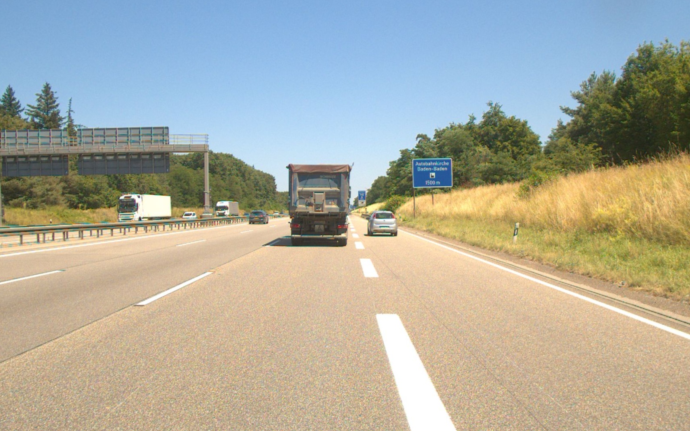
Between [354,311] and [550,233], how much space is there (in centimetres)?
1419

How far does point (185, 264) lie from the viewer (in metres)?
19.8

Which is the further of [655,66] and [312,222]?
[655,66]

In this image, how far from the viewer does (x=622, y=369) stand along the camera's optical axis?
22.6 ft

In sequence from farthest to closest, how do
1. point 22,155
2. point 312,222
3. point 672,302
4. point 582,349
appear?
point 22,155
point 312,222
point 672,302
point 582,349

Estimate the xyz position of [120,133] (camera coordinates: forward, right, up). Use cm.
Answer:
(7102, -2292, 796)

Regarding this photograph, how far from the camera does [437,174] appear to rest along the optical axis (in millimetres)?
69617

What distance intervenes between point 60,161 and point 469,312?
68.2 m

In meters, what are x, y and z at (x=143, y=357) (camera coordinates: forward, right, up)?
(7.33, -2.11, -1.42)

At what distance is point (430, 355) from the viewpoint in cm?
741

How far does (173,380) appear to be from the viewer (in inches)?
246

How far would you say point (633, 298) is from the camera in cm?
1248

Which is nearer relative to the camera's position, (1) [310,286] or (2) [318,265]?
(1) [310,286]

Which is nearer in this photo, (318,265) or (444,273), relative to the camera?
(444,273)

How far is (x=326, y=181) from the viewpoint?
92.2 feet

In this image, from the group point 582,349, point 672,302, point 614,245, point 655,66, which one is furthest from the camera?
point 655,66

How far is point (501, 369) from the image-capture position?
6881 millimetres

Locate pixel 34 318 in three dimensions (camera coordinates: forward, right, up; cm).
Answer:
(987, -440, -139)

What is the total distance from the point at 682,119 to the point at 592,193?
2565 centimetres

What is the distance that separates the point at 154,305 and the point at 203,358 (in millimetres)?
4223

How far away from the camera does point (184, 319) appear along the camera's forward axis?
981cm

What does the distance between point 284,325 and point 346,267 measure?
10.1 m

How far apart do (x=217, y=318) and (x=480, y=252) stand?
58.5 feet
